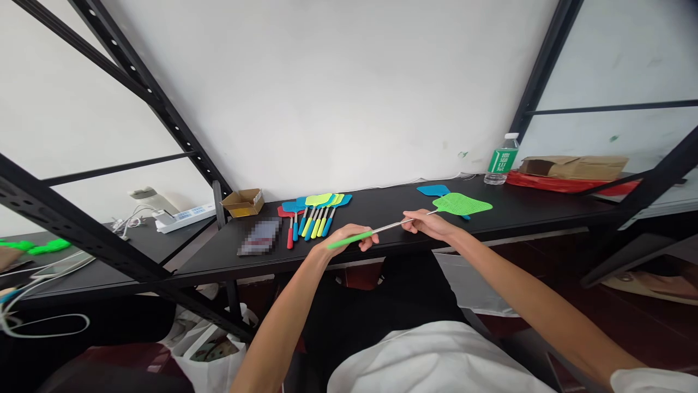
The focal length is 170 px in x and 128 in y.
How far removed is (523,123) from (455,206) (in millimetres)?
584

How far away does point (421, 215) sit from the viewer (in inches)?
14.64

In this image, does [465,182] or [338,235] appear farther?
[465,182]

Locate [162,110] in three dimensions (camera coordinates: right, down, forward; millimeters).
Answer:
(-535, -320, 488)

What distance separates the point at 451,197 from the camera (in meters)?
0.432

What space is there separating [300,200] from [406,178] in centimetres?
45.8

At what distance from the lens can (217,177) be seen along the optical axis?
64.8cm

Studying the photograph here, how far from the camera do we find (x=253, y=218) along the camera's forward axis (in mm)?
591

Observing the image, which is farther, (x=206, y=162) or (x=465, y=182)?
(x=465, y=182)

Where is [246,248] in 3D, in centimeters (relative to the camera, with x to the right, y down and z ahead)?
(-26.3, 16.7, 42.9)

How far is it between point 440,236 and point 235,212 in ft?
2.110

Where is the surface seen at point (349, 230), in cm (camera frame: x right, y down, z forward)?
(-0.6, 8.6, 34.0)

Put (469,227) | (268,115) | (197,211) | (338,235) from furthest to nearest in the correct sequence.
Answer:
(197,211), (268,115), (469,227), (338,235)

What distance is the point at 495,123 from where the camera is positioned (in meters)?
0.662

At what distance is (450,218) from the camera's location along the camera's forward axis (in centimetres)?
48.3

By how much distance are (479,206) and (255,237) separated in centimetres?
56.5

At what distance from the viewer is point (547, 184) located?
548mm

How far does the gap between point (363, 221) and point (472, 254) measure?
29.0 centimetres

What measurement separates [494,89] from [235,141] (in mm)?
919

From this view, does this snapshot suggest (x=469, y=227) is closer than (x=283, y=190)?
Yes

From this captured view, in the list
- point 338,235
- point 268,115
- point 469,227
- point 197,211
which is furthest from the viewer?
point 197,211

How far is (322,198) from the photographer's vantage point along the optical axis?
673mm

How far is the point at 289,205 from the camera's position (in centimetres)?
65.9
